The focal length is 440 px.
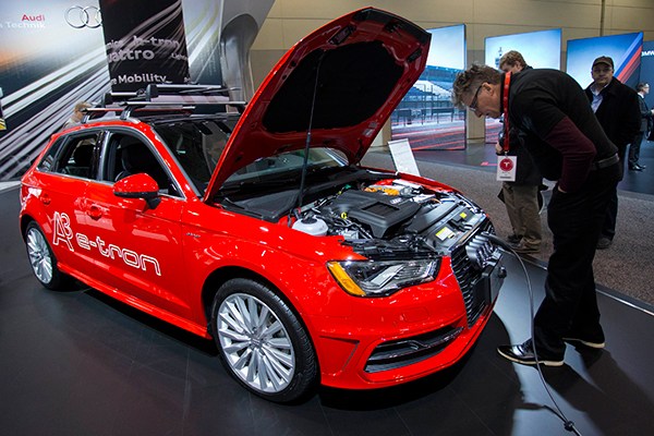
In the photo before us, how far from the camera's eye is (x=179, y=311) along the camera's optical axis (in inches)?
92.4

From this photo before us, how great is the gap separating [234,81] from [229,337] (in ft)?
26.7

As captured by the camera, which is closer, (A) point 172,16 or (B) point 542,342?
(B) point 542,342

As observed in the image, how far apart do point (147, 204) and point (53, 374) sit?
107cm

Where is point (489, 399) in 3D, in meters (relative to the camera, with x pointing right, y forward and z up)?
(0.75, 2.04, -0.84)

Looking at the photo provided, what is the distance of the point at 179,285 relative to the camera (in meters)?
2.26

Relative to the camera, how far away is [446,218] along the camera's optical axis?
235 cm

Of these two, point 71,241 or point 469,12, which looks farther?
point 469,12

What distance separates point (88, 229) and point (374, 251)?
1.87 meters

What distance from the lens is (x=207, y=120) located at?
2777 mm

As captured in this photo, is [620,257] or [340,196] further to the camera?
[620,257]

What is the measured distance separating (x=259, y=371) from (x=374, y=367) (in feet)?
1.86

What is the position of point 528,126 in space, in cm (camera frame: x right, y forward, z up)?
(89, 195, 40)

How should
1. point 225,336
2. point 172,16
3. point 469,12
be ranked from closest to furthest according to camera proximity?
point 225,336
point 172,16
point 469,12

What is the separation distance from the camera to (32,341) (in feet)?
9.00

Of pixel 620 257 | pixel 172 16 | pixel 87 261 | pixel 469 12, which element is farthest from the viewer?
pixel 469 12

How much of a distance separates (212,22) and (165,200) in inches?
300

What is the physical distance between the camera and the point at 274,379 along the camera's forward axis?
2004 mm

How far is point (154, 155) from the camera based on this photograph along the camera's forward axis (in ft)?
7.80

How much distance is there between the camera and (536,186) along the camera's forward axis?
3.71 meters

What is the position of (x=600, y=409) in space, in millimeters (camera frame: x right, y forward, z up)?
(1206, 1950, -845)

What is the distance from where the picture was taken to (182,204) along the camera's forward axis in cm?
218

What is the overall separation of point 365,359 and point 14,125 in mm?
9946
